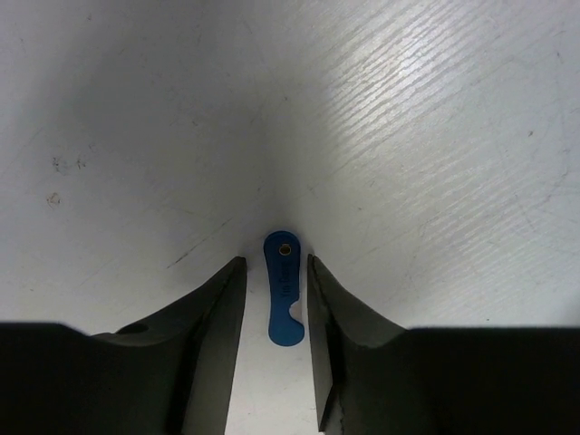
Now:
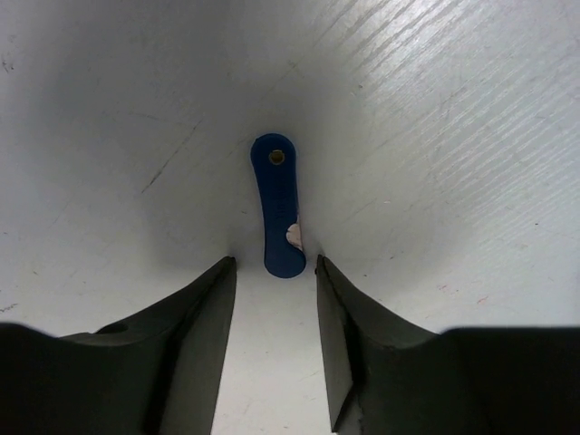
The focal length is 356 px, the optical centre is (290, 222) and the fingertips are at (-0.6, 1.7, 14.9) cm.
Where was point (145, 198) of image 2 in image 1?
[168, 273]
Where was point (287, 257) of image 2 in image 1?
[289, 328]
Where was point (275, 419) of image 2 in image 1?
out of view
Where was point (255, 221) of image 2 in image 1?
[262, 299]
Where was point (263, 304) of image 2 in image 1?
[263, 370]
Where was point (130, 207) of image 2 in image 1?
[153, 279]
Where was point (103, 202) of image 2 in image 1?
[130, 272]
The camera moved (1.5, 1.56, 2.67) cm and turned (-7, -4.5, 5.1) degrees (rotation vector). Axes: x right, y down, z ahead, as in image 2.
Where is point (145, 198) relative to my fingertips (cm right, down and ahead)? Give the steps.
Same point in image 1: (168, 273)
Lens distortion: small
With the camera's turn undone = (168, 273) rotated by (7, 4.5, -5.1) degrees = (203, 238)
Parallax in x = 203 - 145 = 58 px
Pixels from centre = 203 - 290 = -87 px
Depth = (focal length * move right - pixels from centre * move ahead) / parallax = (356 * 1.5 - (-87) * 2.67) / 58 = (534 - (-232.29)) / 58 = 766.29 / 58 = 13.2 cm
Right of the camera = (x - centre x) * depth / focal length = (145 - 290) * 13.2 / 356 = -5.4 cm
Down from the camera = (y - centre y) * depth / focal length = (198 - 222) * 13.2 / 356 = -0.9 cm
From the fingertips = (right, down, depth) - fingertips = (-5.4, -0.9, 13.2) - (-0.6, 1.7, 14.9) = (-4.8, -2.6, -1.7) cm
Between the fingers? no
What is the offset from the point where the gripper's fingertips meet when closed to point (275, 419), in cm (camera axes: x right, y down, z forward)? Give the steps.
Same point in image 1: out of view, so can't triangulate
Estimated depth ≈ 23.7 cm
Right of the camera = (x - centre x) * depth / focal length = (275 - 290) * 23.7 / 356 = -1.0 cm
Down from the camera = (y - centre y) * depth / focal length = (419 - 222) * 23.7 / 356 = 13.1 cm
From the fingertips = (right, down, depth) - fingertips = (-1.0, 13.1, 23.7) - (-0.6, 1.7, 14.9) = (-0.4, 11.4, 8.8) cm
Between the fingers? no
